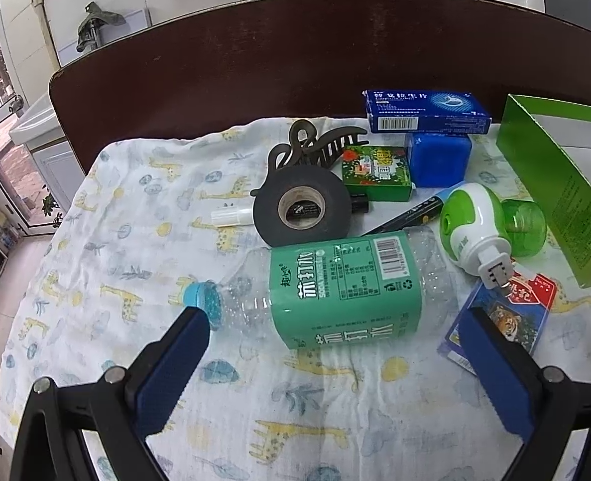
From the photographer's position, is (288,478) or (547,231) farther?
(547,231)

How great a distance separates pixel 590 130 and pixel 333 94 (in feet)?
1.167

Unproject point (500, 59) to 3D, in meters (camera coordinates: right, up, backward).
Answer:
(0.212, 0.193, -0.227)

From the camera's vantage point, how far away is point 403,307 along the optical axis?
0.141 m

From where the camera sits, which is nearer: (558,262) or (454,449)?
(454,449)

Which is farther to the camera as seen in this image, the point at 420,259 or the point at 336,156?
the point at 336,156

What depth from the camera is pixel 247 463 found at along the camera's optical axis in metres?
0.142

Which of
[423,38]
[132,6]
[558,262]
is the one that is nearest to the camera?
[558,262]

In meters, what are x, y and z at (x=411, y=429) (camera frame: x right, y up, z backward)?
(0.061, -0.109, -0.140)

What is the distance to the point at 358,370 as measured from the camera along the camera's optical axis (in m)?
0.171

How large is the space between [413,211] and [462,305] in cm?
8.3

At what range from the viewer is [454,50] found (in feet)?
0.767

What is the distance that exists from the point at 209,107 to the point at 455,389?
349 millimetres

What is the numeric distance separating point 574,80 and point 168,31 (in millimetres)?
476

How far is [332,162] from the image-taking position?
0.935 ft

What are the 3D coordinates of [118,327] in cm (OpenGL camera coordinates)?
(-14.8, -7.2, -21.4)

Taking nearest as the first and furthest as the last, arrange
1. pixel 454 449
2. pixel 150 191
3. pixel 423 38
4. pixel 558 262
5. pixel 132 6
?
pixel 454 449
pixel 558 262
pixel 423 38
pixel 150 191
pixel 132 6

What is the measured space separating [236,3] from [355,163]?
19.9cm

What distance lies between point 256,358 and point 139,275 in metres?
0.135

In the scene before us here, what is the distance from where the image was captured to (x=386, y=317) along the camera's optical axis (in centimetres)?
14.5

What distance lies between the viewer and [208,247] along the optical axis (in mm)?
256

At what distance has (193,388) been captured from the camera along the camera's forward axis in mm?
178

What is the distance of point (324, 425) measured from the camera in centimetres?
15.2
